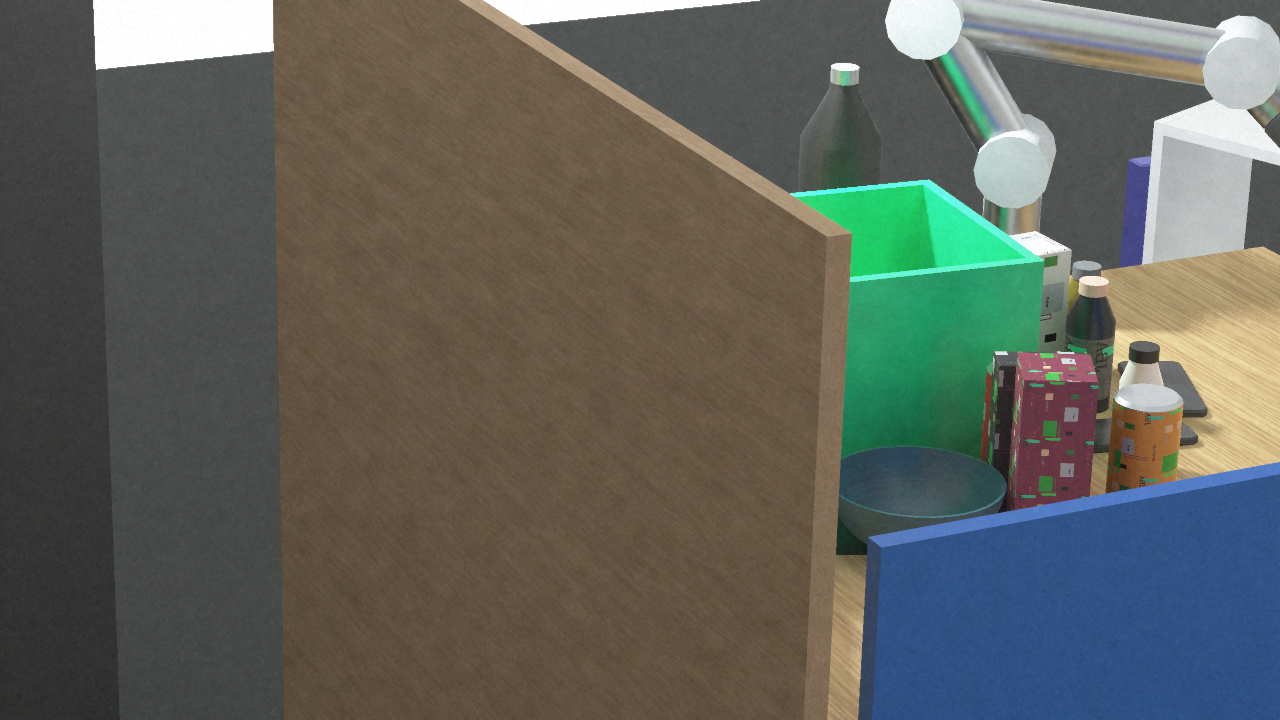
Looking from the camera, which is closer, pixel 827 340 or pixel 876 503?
pixel 827 340

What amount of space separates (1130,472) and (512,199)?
717 millimetres

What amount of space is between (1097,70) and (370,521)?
4.874m

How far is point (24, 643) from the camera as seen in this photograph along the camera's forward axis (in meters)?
4.204

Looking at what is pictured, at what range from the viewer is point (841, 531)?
10.241ft

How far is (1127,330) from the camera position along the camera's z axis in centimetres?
364.4

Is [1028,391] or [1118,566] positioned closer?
[1118,566]

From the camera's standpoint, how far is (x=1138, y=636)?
2.530 m

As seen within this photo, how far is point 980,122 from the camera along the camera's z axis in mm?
3577

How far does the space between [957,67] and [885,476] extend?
23.67 inches

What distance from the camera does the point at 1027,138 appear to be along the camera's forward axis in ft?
11.699

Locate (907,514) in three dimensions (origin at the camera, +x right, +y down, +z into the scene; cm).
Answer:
(25.5, 14.7, 314.2)

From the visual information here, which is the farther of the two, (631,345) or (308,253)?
(308,253)

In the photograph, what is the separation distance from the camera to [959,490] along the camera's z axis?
313.7cm

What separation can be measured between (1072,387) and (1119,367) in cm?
53.3

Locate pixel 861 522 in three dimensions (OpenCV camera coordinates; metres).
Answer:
(0.203, 0.149, 3.029)

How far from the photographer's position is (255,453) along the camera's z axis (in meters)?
5.557
